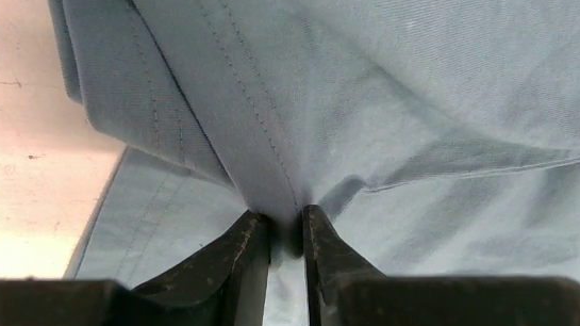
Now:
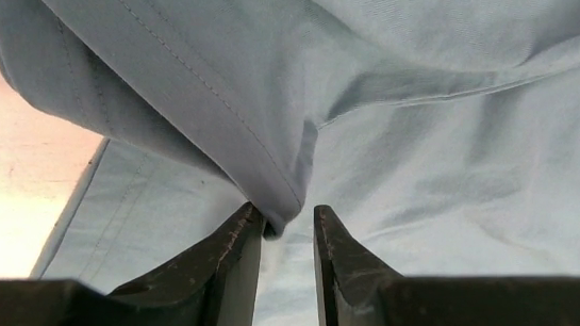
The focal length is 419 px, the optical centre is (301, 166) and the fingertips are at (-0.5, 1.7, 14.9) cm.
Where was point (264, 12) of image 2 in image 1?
[342, 69]
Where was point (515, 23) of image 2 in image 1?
out of view
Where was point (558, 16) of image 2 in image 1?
out of view
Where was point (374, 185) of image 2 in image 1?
[429, 249]
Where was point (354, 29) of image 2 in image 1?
[444, 107]
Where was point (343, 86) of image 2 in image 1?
[409, 154]
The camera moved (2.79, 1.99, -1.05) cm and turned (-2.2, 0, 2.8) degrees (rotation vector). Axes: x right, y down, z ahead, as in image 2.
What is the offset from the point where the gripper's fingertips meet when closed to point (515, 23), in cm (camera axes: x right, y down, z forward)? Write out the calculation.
Match in image 1: out of view, so can't triangulate
Depth by eye ≈ 15.4 cm
Right of the camera = (x - centre x) × depth / focal length = (515 - 301) × 15.4 / 419 = 7.9 cm
Down from the camera = (y - centre y) × depth / focal length = (23 - 166) × 15.4 / 419 = -5.3 cm
From the fingertips = (right, down, depth) - fingertips = (7.9, -5.3, 15.4) - (-0.5, 1.7, 14.9) = (8.4, -7.0, 0.5) cm
Would the fingertips close on that exact spot? no
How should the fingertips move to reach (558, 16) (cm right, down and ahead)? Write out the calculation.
Match in image 1: out of view, so can't triangulate
Depth by eye ≈ 15.8 cm
Right of the camera = (x - centre x) × depth / focal length = (558 - 301) × 15.8 / 419 = 9.7 cm
Down from the camera = (y - centre y) × depth / focal length = (16 - 166) × 15.8 / 419 = -5.7 cm
From the fingertips = (right, down, depth) - fingertips = (9.7, -5.7, 15.8) - (-0.5, 1.7, 14.9) = (10.2, -7.4, 0.9) cm
Would the fingertips close on that exact spot? no
